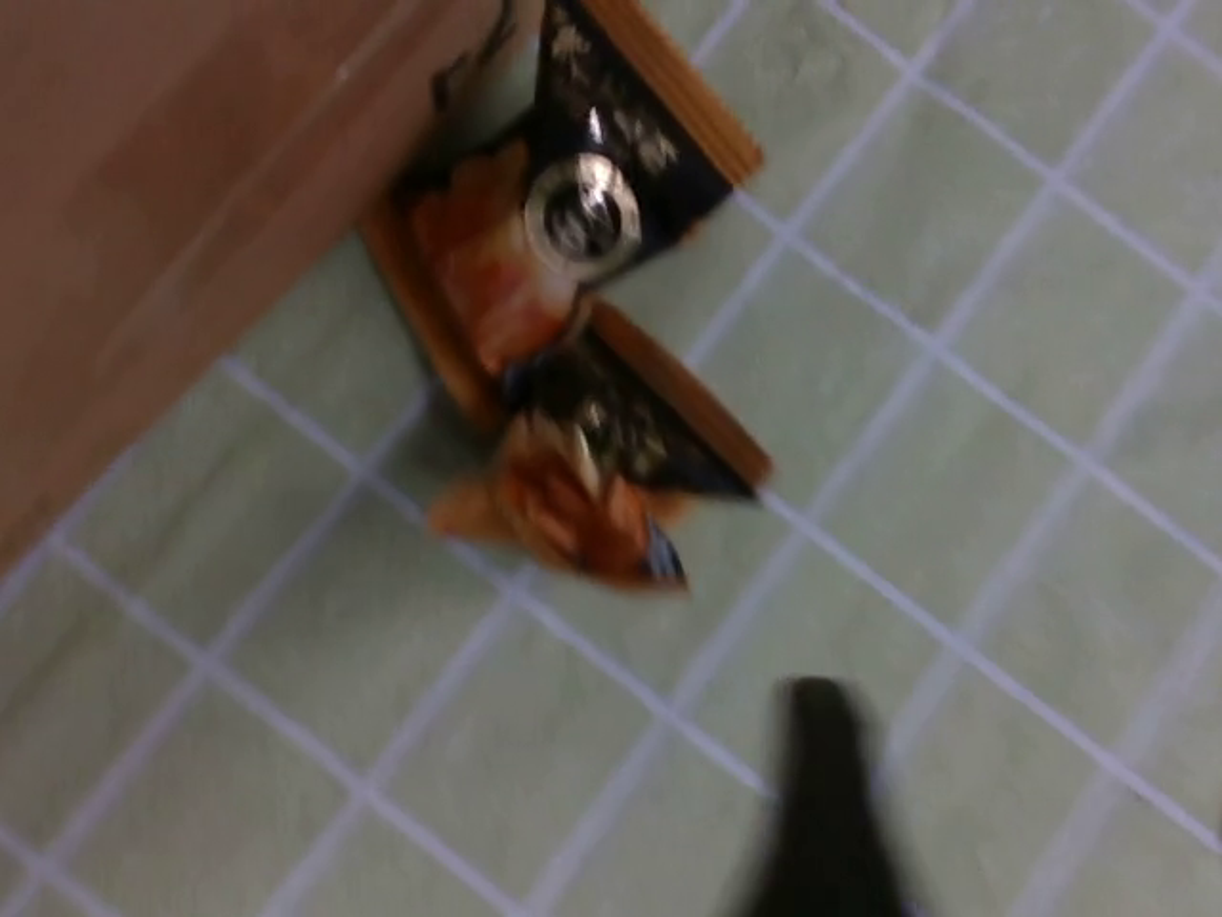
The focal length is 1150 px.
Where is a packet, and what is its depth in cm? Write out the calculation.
Position in the image: (625, 151)
Endpoints: (410, 323), (682, 55)
Span in pixels = √((682 − 410)² + (323 − 55)²) = 382 px
Actual span ≈ 7.8 cm
Distance = focal length × actual span ÷ span in pixels = 1150 × 7.8 ÷ 382 = 23.5 cm
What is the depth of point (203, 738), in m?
0.24
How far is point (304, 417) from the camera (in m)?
0.25
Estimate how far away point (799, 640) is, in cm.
24.8
